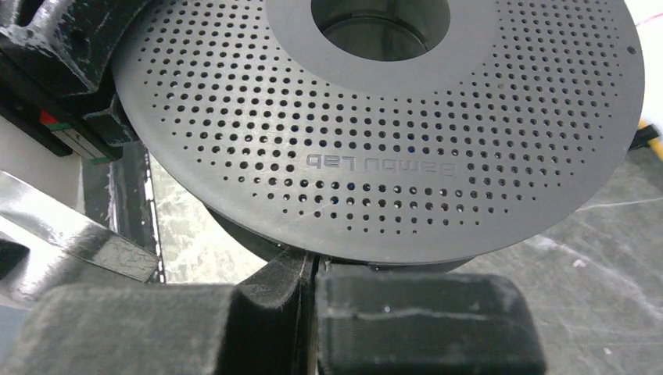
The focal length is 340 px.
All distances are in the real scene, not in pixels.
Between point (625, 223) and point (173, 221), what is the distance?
51.9cm

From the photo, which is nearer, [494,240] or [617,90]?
[494,240]

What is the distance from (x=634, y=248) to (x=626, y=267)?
0.064 ft

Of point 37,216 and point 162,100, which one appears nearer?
point 37,216

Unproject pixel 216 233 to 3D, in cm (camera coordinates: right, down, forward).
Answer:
(-15.7, 6.1, 43.8)

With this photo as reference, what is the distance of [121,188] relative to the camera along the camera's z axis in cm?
50.0

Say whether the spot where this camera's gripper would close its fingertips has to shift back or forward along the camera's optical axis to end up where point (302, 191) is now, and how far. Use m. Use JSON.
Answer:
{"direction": "back", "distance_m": 0.050}

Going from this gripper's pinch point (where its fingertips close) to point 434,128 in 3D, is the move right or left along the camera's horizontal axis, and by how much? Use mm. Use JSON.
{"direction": "right", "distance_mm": 37}

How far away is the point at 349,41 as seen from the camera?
158 millimetres

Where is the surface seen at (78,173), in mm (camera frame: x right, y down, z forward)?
(-100, -5, 130)

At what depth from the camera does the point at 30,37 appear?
0.276ft

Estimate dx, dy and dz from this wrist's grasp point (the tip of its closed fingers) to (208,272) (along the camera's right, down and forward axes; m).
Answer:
(-0.157, 0.090, 0.276)

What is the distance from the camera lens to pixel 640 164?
1.086 feet

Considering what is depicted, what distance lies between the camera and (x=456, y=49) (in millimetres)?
121

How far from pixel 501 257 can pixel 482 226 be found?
28.1 centimetres

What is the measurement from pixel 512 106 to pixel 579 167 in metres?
0.028

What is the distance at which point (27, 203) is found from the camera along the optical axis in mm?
84

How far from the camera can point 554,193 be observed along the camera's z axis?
10.1cm

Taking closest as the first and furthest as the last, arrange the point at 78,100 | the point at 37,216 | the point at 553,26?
the point at 37,216, the point at 78,100, the point at 553,26

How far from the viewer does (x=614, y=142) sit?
0.355 ft

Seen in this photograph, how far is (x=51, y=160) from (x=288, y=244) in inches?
3.68

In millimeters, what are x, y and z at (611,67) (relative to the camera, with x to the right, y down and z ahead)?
(98, -42, 120)

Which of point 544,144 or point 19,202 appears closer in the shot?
point 19,202

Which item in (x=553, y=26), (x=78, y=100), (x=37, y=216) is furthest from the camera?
(x=553, y=26)

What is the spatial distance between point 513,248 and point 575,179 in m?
0.268

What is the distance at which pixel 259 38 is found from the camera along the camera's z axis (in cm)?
11.9

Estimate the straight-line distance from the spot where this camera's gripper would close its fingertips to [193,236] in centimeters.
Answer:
35.3
